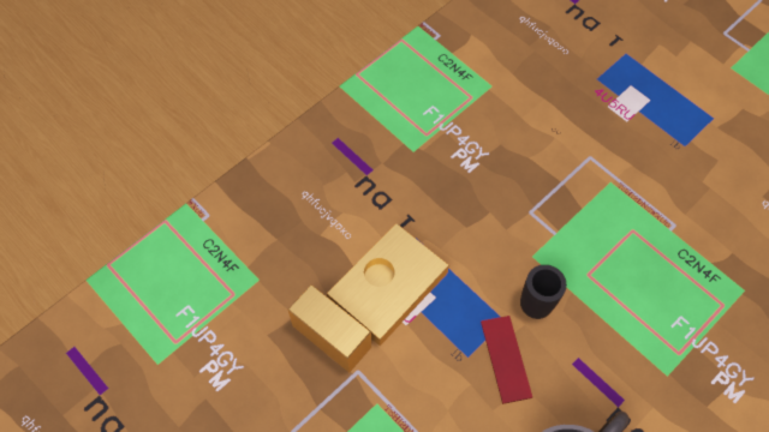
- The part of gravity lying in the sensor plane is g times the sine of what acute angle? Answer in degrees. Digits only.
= 27
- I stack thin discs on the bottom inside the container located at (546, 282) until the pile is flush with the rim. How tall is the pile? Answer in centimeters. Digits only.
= 4.5
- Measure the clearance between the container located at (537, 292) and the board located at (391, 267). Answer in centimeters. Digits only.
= 6.4
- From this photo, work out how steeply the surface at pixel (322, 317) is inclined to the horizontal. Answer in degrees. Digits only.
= 0
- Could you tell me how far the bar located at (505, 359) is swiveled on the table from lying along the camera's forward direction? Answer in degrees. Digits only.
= 11
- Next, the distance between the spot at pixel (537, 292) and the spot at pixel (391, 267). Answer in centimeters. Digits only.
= 12.6
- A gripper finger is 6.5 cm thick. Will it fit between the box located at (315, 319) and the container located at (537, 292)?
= yes
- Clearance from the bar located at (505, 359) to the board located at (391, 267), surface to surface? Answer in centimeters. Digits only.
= 4.9
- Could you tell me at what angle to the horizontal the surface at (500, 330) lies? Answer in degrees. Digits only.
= 0
